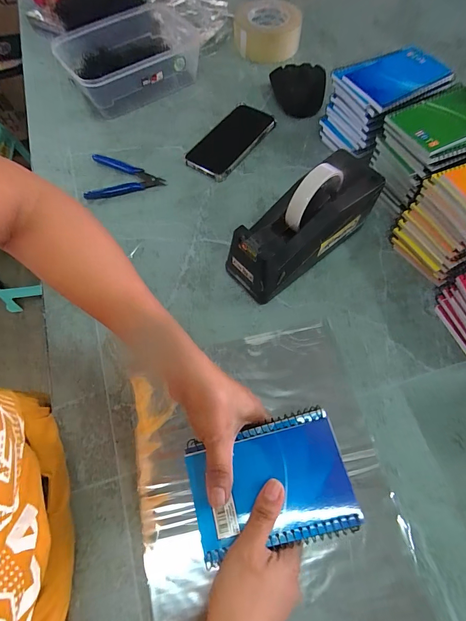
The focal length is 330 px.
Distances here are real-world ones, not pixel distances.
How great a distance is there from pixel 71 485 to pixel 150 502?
3.28 inches

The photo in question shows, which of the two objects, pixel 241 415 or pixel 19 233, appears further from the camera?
pixel 241 415

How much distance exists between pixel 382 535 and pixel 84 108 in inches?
30.52

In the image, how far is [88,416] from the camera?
14.62 inches

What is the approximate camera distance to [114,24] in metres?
0.635

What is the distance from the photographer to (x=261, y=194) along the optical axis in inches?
20.56

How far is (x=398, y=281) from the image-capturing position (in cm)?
44.3

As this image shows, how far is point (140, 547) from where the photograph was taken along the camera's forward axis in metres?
0.318

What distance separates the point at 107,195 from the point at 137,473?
1.347 ft

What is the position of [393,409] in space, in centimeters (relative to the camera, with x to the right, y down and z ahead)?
(18.4, 11.3, 37.3)

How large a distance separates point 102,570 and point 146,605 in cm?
5.2

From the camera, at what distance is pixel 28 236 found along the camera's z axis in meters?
0.249

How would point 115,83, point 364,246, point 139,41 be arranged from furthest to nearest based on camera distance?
1. point 139,41
2. point 115,83
3. point 364,246

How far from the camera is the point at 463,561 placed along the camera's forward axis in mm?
313

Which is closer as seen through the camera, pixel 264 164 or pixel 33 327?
pixel 264 164

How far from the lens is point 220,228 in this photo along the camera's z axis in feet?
1.580

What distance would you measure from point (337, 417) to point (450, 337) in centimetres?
18.7

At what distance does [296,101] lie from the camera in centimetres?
60.5

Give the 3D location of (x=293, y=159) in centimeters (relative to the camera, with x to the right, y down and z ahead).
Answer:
(10.3, -25.9, 55.9)

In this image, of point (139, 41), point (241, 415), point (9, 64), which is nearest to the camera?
point (241, 415)

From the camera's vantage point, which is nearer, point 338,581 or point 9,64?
point 338,581

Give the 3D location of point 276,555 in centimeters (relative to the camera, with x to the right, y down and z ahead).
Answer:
(3.3, 19.0, 25.0)

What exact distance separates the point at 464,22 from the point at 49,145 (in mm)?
918
